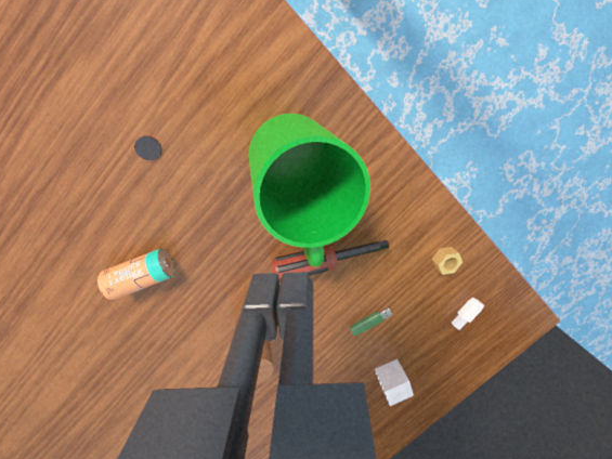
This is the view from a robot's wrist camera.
How far is the cube at [393, 382] from the battery at [135, 274] (mm)? 317 mm
Which has the lower depth value, the mug at [307, 183] or the nut at [451, 263]? the mug
Depth of the screwdriver at [329, 262] from the viewer (mm)? 288 mm
